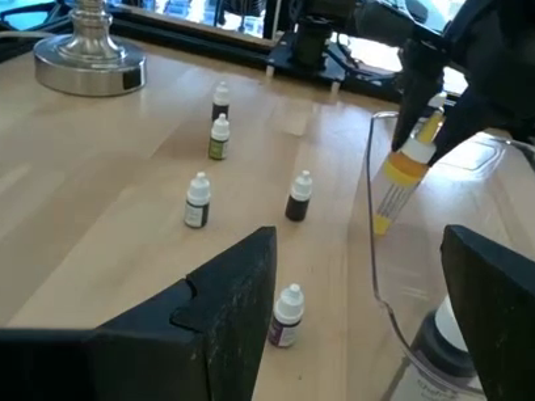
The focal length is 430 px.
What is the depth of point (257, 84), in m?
0.643
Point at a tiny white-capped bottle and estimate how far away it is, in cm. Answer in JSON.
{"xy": [198, 195], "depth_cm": 33.7}
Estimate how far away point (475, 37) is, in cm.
27.3
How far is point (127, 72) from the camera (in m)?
0.517
